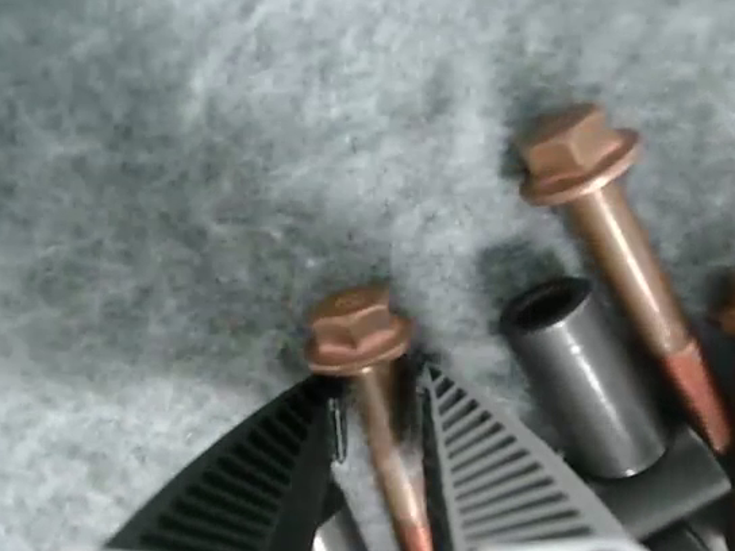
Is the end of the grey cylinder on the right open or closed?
Its upper end is open.
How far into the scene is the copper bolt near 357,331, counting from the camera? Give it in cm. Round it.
11
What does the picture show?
A gripper's two ribbed fingers are around a copper-coloured flanged bolt, with another such bolt and grey metal cylinders lying nearby on a mottled grey surface.
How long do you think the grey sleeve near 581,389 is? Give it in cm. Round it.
4
